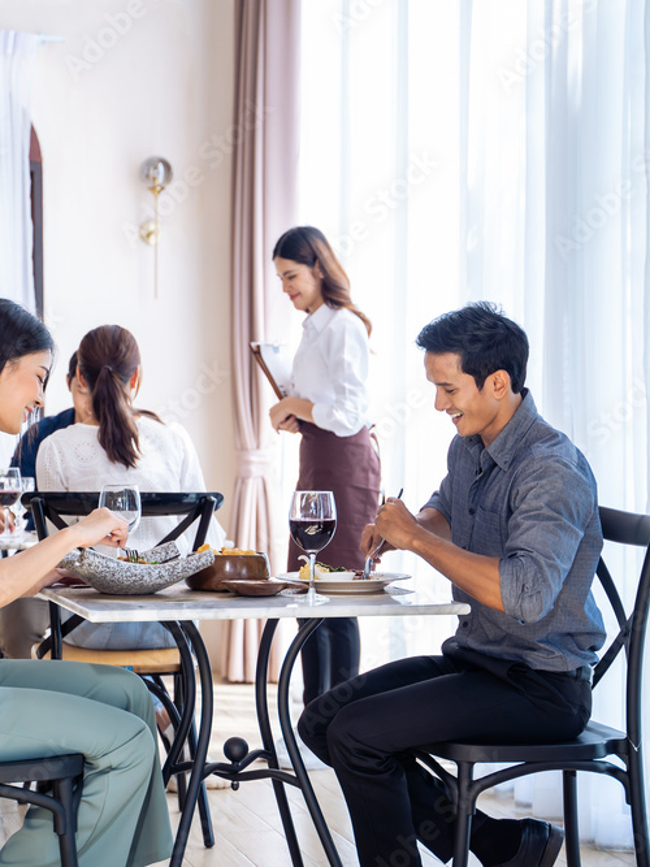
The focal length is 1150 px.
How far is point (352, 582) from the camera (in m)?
1.930
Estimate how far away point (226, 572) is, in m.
1.917
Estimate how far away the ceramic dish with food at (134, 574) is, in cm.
186.0
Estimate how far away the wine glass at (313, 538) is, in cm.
189.1
